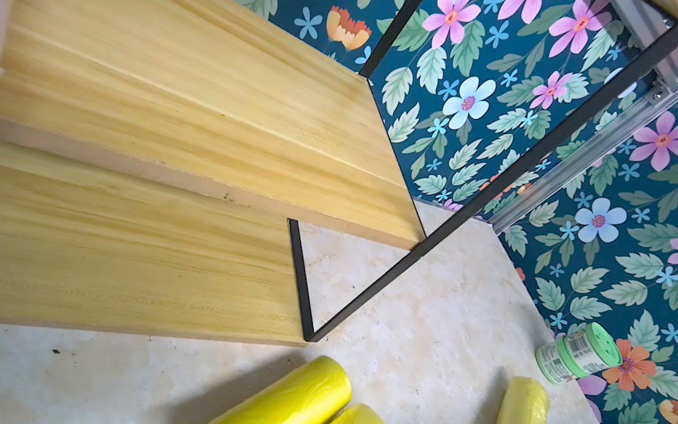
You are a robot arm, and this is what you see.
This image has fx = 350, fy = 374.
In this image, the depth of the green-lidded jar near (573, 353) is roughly 55.7 cm.
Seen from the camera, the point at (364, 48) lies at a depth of 49.0 cm.
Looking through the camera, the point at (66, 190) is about 30.7 cm away.
